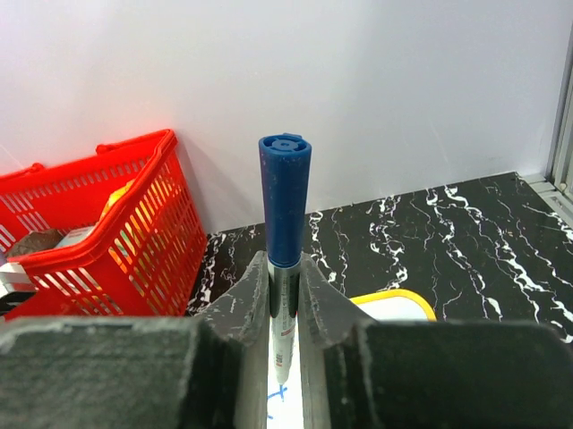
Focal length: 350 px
Query: How far is the point at <535, 178> from where the picture was taken? Use inches.
Result: 24.8 inches or so.
Query: Which one is less deep in the scene, the point at <18, 60> or the point at <552, 324>?
Result: It's the point at <552, 324>.
Query: Tell me which of the point at <502, 372> and the point at <189, 213> sits nearer to the lens.
Result: The point at <502, 372> sits closer.
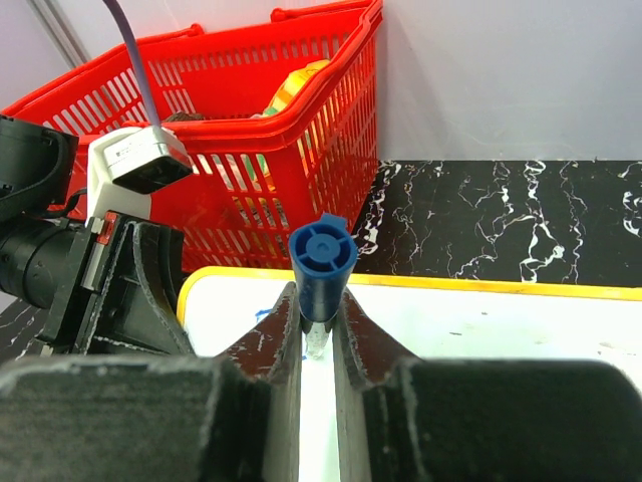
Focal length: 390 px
Query: How far is the point at <376, 126> from where the picture was taken? Use inches.
Result: 24.1 inches or so.
Query: Which one is less deep in the scene, the point at <373, 201> or the point at <17, 242>?
Result: It's the point at <17, 242>.
Query: Tell me which of the point at <19, 428> and the point at <263, 206> sits nearer to the lens.
Result: The point at <19, 428> sits closer.
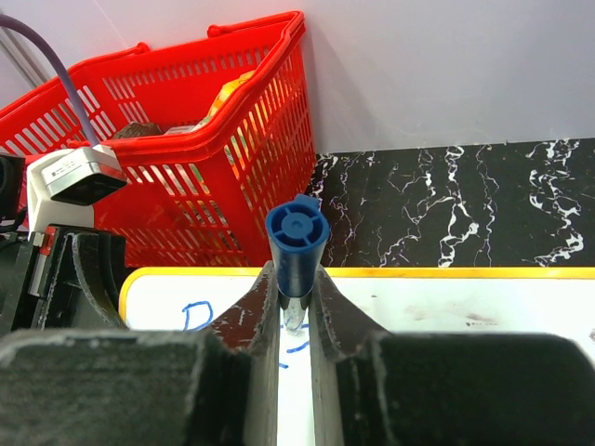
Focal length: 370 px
Query: How far is the point at <450, 305> from where the picture was taken? Use inches.
Result: 7.3 inches or so.
Query: Which one is less deep in the scene, the point at <130, 180> or the point at <312, 235>?
Result: It's the point at <312, 235>.
Query: Tell me which of the point at <464, 344> and the point at <561, 79> sits nearer to the lens.
Result: The point at <464, 344> sits closer.
